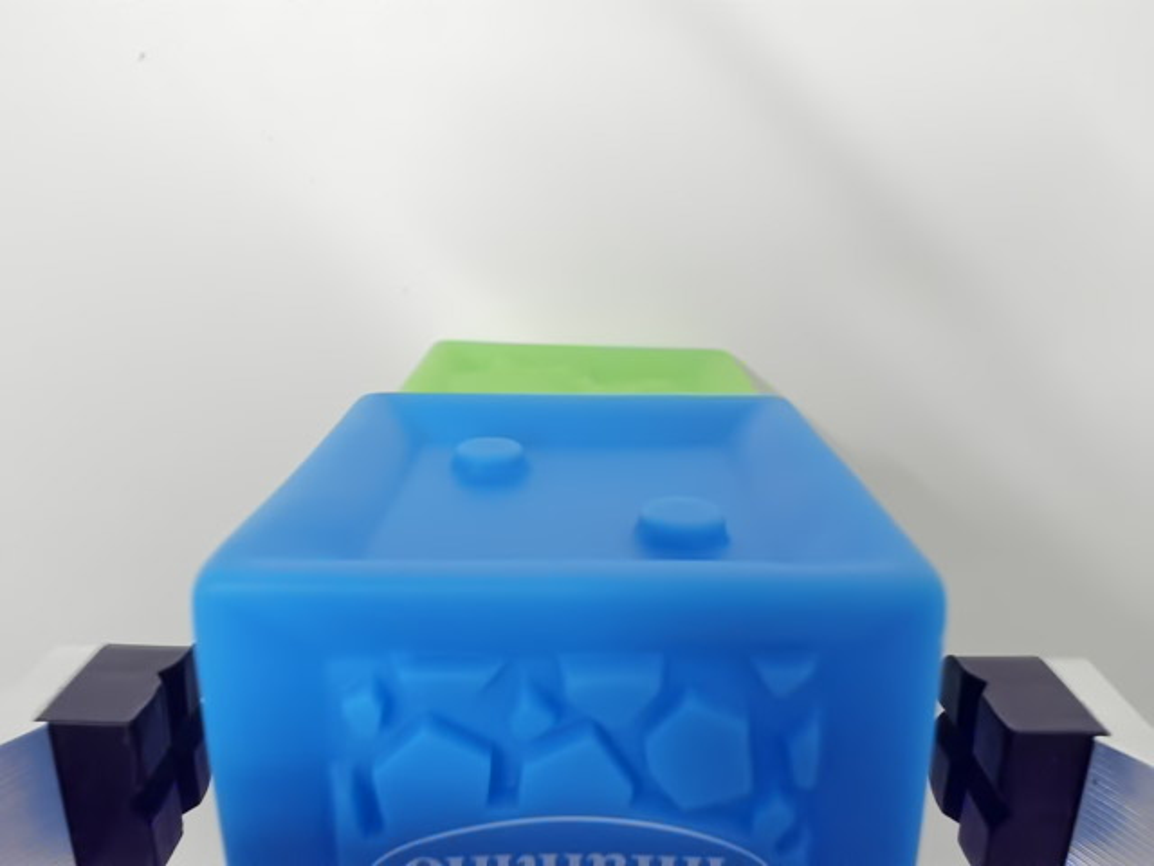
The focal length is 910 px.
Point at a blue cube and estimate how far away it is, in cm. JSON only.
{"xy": [518, 630], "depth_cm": 6.5}
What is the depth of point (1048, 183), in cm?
15.6
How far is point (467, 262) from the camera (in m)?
0.160
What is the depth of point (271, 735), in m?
0.067
